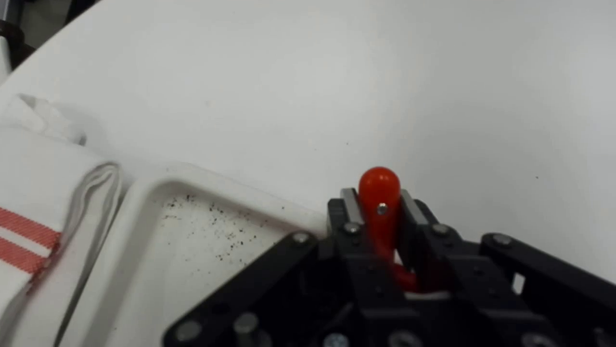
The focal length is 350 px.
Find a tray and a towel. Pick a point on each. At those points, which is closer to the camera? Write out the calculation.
Tray: at (198, 223), depth: about 23.4 cm
Towel: at (54, 174), depth: about 20.0 cm
Compare the depths: 20.0 < 23.4
Closer to the camera: towel
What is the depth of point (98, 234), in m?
0.208
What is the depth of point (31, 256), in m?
0.186
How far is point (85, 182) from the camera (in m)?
0.200
